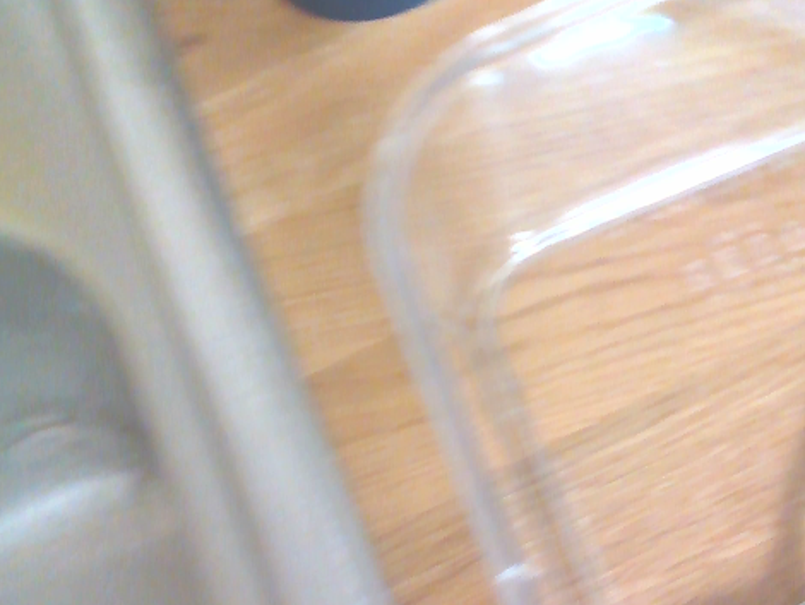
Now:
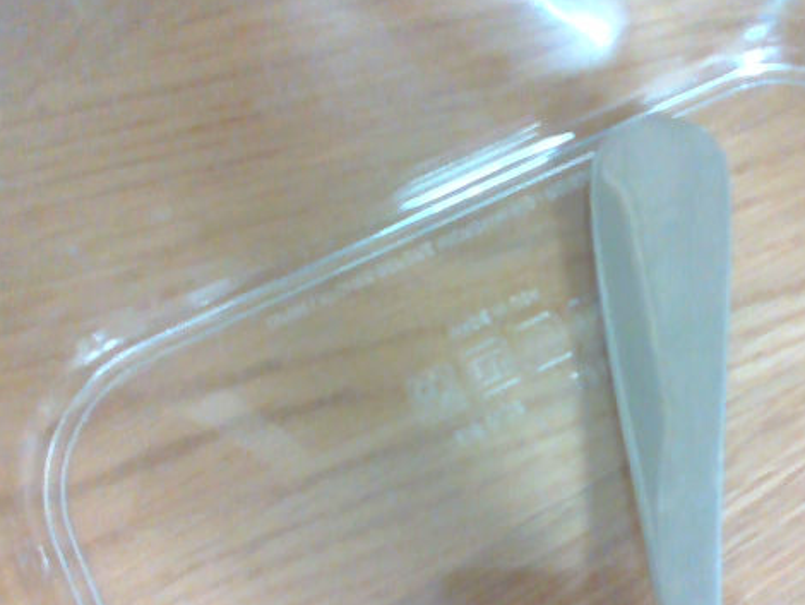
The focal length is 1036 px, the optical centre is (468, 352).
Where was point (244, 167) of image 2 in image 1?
[591, 158]
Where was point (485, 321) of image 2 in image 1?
[730, 238]
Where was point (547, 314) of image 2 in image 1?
[765, 235]
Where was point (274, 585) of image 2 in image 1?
[605, 373]
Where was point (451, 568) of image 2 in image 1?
[704, 369]
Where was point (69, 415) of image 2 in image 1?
[497, 283]
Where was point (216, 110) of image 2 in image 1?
[577, 128]
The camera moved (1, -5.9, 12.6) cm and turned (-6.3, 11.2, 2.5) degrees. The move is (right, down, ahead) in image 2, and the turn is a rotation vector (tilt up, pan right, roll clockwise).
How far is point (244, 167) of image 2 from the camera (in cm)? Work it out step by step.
Match in image 1: (591, 158)
Lens distortion: small
Without the rotation = (591, 158) rotated by (6.3, -11.2, -2.5) degrees = (377, 37)
Disparity in x = 377 - 244 = 133 px
Pixels from centre = 377 - 468 = -91 px
Depth = (focal length · move right - pixels from centre · move ahead) / disparity = (1036 · 1 - (-91) · 12.6) / 133 = (1036 - (-1146.6)) / 133 = 2182.6 / 133 = 16.4 cm
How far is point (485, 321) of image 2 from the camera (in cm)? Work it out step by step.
Match in image 1: (730, 238)
Lens distortion: small
Without the rotation = (730, 238) rotated by (6.3, -11.2, -2.5) degrees = (517, 119)
Disparity in y = 119 - 321 = -202 px
Pixels from centre = 119 - 352 = -233 px
Depth = (focal length · move down - pixels from centre · move ahead) / disparity = (1036 · (-5.9) - (-233) · 12.6) / (-202) = (-6112.4 - (-2935.8)) / (-202) = -3176.6 / (-202) = 15.7 cm
